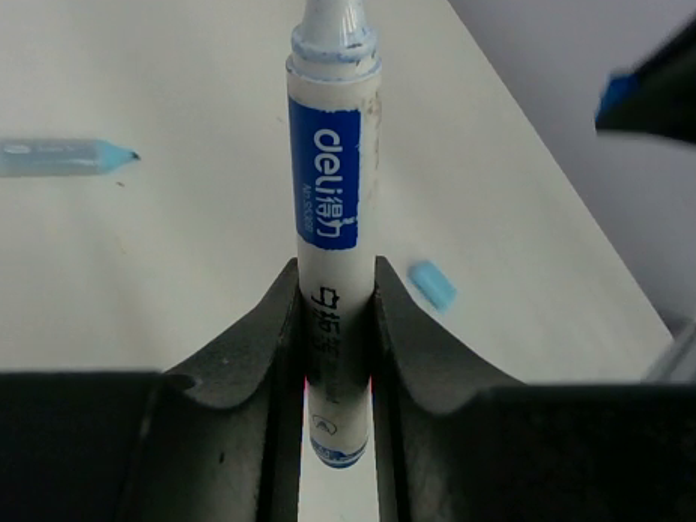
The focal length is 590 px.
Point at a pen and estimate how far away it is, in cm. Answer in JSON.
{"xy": [331, 65], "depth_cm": 8.8}
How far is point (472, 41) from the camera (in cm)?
81.3
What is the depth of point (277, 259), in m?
0.43
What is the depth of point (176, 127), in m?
0.44
